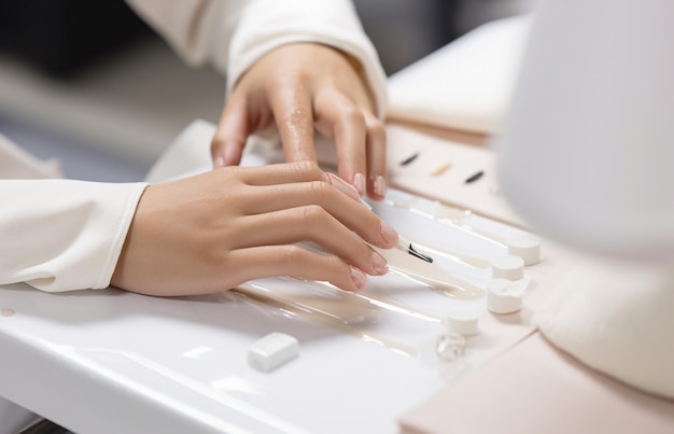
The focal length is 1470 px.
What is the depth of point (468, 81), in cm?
116.6
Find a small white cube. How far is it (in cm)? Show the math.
Location: (272, 351)
Endpoints: (248, 361), (297, 341)
Span in the image = √((297 - 248)² + (361 - 341)²) = 53 px
Real span ≈ 3.0 cm
Distance = focal length · real span / span in the image = 1470 · 3.0 / 53 = 83.2 cm
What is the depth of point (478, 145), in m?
1.097
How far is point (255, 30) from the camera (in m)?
1.141
